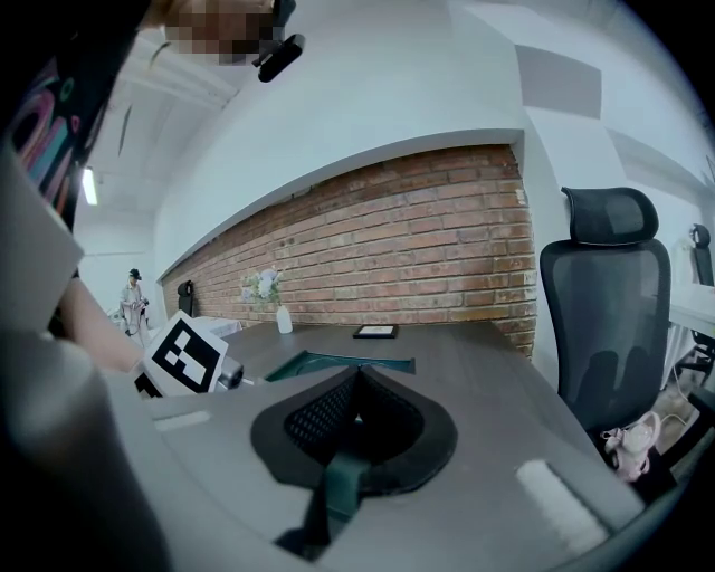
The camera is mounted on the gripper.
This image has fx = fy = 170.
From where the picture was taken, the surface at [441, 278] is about 23 in away.
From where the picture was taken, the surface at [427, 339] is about 20 in away.
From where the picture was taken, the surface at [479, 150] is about 18 in away.
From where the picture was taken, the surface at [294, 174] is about 24 in away.
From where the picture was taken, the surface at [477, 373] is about 11 in away.
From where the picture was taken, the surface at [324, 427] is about 3 in away.
